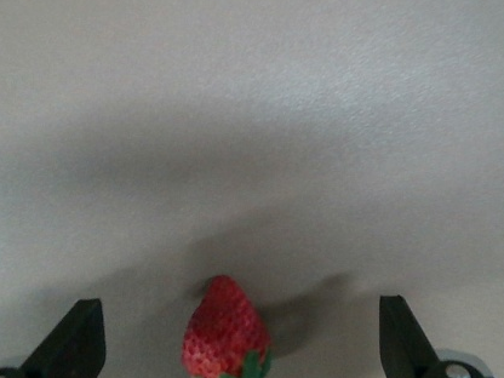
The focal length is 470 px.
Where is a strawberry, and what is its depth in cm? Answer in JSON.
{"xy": [225, 349], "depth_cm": 15.6}
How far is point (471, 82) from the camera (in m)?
0.179
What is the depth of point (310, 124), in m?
0.178
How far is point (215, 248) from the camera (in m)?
0.178
